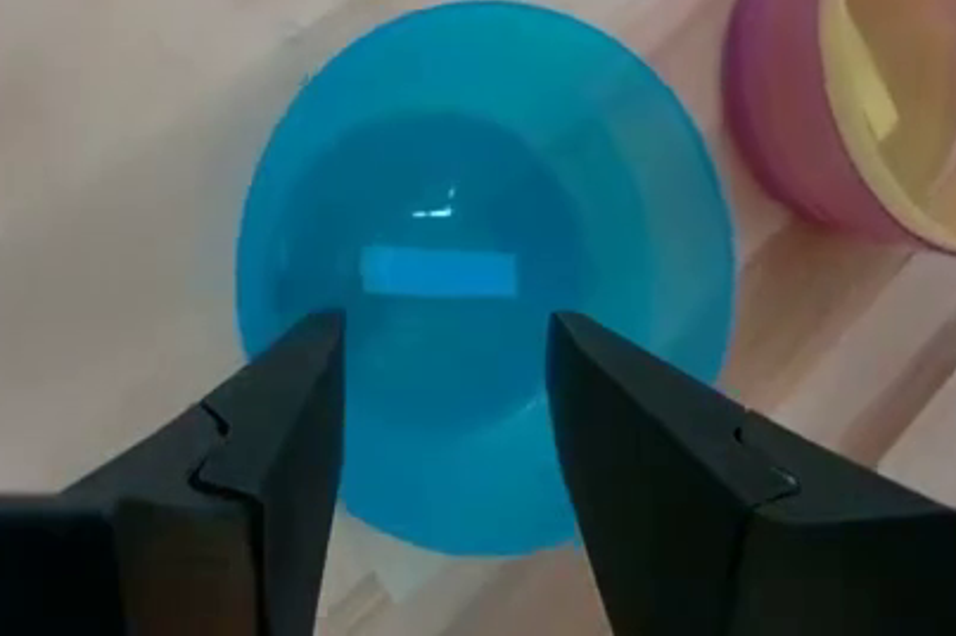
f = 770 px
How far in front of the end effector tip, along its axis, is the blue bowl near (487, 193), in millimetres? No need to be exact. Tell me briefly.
108 mm forward.
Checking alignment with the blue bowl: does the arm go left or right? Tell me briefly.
Right, I think.
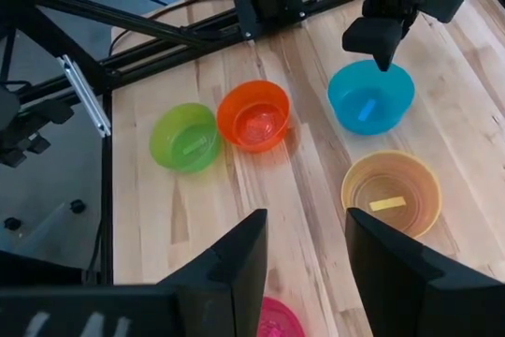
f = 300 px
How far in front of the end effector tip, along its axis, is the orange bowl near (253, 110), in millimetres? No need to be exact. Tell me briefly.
427 mm forward.
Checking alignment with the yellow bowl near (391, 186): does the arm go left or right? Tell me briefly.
Right, I think.
